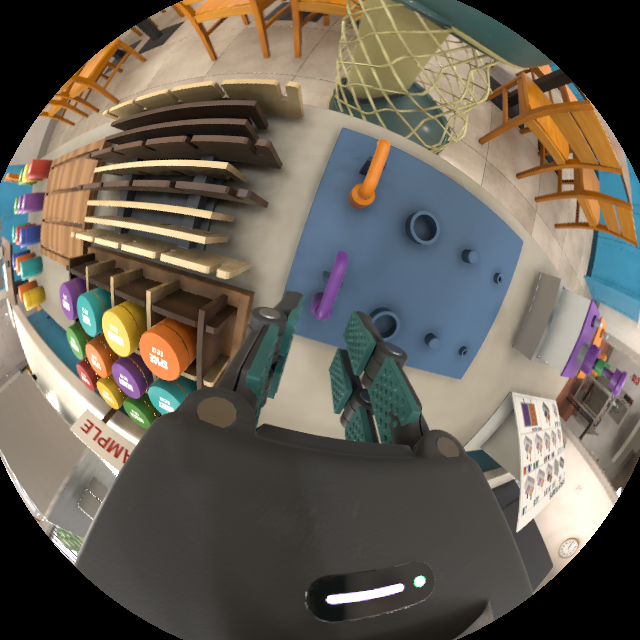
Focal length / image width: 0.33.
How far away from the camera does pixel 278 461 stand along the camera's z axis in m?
0.028

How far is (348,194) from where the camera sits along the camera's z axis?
174 millimetres

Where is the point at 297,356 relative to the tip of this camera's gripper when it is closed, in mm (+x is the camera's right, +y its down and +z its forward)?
(-26, 27, 120)

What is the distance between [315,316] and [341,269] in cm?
5.4

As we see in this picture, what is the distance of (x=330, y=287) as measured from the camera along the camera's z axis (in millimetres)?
160

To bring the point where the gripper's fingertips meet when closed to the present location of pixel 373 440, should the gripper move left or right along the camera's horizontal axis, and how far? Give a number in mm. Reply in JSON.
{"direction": "right", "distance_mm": 24}

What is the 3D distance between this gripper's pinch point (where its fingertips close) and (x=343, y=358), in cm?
2.0

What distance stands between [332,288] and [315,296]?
1.79 inches

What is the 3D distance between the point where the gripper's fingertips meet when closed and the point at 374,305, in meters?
0.111

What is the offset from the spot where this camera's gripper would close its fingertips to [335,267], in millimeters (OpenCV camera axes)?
(13, -57, 27)

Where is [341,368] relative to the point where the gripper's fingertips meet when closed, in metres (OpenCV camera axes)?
(0.015, 0.013, -0.002)

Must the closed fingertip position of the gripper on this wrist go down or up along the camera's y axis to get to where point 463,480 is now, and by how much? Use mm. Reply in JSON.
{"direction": "down", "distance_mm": 18}

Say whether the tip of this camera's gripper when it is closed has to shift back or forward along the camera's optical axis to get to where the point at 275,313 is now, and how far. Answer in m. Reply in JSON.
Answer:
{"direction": "back", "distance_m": 0.041}

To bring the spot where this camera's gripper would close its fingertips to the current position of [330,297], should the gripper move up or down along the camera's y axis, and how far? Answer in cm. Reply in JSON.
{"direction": "up", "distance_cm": 3.5}

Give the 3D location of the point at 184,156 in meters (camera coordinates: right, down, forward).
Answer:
(-0.148, -0.178, 0.145)

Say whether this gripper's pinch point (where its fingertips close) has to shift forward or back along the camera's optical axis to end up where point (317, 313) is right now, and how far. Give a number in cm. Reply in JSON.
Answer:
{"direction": "forward", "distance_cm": 4.4}

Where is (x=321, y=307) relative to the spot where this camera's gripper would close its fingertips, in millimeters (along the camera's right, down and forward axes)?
(3, -27, 39)

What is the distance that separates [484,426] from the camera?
1.069ft

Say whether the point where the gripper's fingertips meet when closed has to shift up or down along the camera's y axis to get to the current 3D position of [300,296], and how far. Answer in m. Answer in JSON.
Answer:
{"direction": "up", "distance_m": 0.031}
